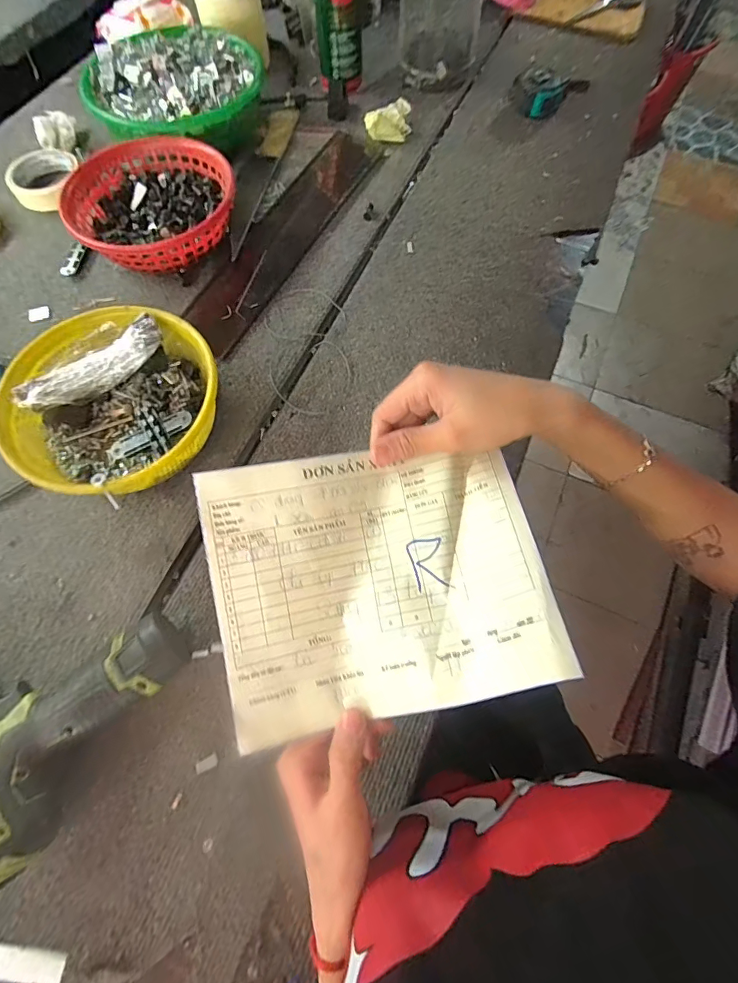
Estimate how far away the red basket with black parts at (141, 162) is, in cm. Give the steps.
Edges: (59, 204), (234, 204)
Actual span ~ 21.2 cm
Apparent span = 234 - 59 = 175 px
Focal length ~ 440 px
Distance from the camera = focal length * actual span / apparent span = 440 * 21.2 / 175 = 53.3 cm
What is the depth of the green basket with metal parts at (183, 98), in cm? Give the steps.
Edges: (79, 90), (262, 90)
Actual span ~ 24.8 cm
Apparent span = 262 - 79 = 183 px
Distance from the camera = focal length * actual span / apparent span = 440 * 24.8 / 183 = 59.6 cm
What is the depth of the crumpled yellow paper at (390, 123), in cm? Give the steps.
Edges: (363, 121), (409, 121)
Actual span ~ 6.4 cm
Apparent span = 409 - 363 = 46 px
Distance from the camera = focal length * actual span / apparent span = 440 * 6.4 / 46 = 61.2 cm
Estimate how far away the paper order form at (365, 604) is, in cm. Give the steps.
Edges: (218, 630), (541, 556)
Actual span ~ 19.8 cm
Apparent span = sqrt((541 - 218)**2 + (630 - 556)**2) = 331 px
Distance from the camera = focal length * actual span / apparent span = 440 * 19.8 / 331 = 26.3 cm
